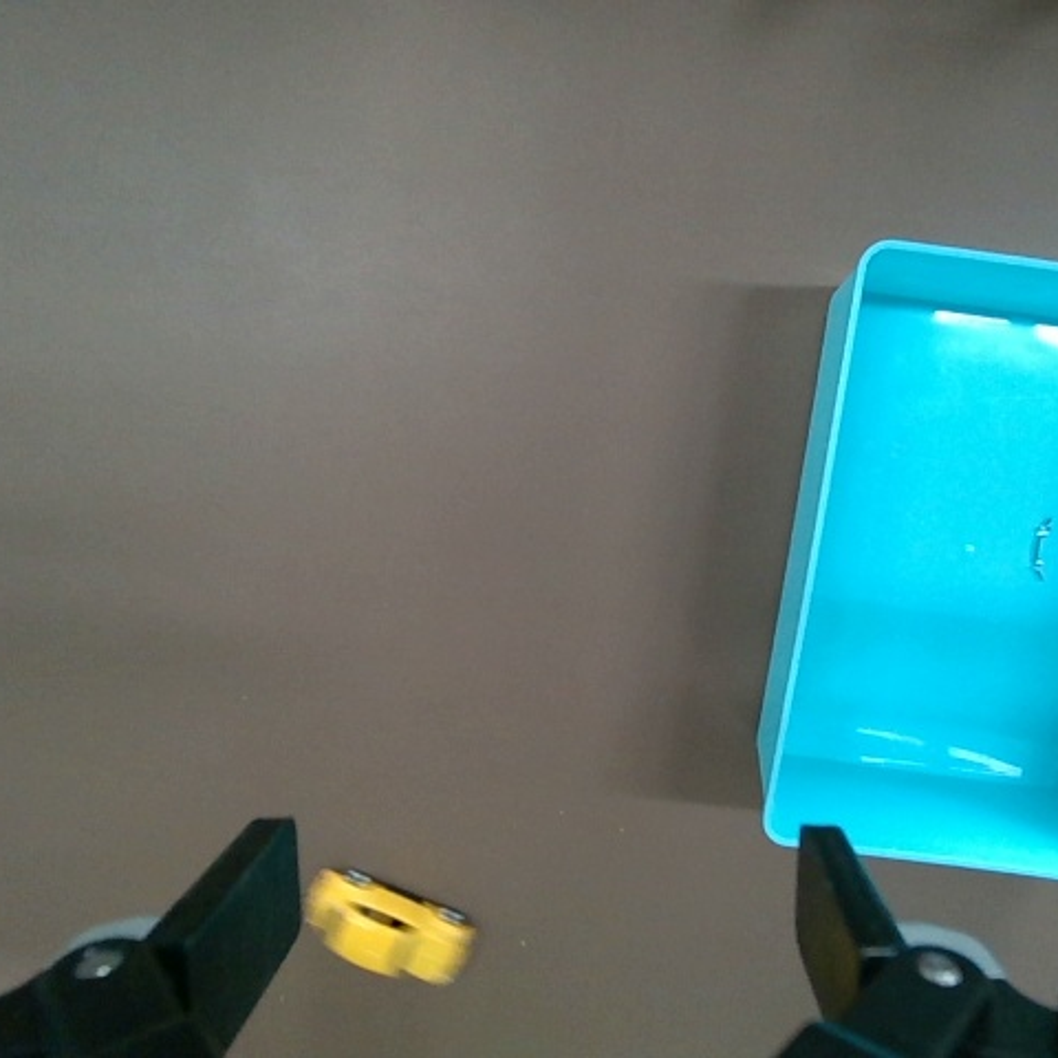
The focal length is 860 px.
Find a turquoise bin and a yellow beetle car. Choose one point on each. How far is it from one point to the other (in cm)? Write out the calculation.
Turquoise bin: at (1054, 472), depth ≈ 52.9 cm
Yellow beetle car: at (382, 926), depth ≈ 57.0 cm
Offset in the image plane ≈ 52.6 cm
Depth offset = 57.0 - 52.9 = 4.1 cm
Total distance = sqrt(offset in the image plane^2 + depth offset^2) = sqrt(52.6^2 + 4.1^2) = 52.8 cm
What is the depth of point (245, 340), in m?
0.529
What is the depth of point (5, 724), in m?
0.575
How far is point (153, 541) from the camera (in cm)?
55.2
